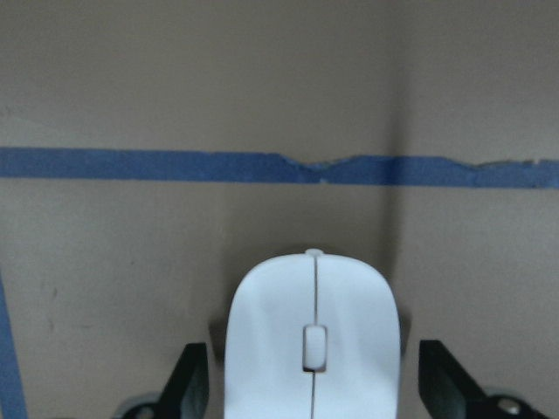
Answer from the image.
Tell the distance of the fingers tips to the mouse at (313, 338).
Something like 38mm.
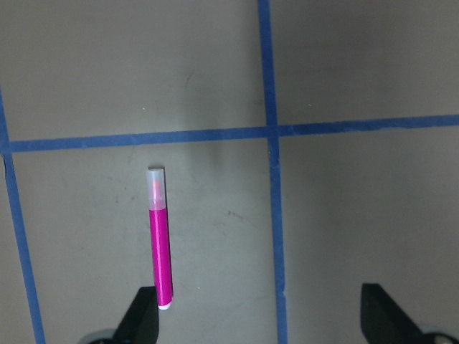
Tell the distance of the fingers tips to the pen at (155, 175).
Something like 171mm.
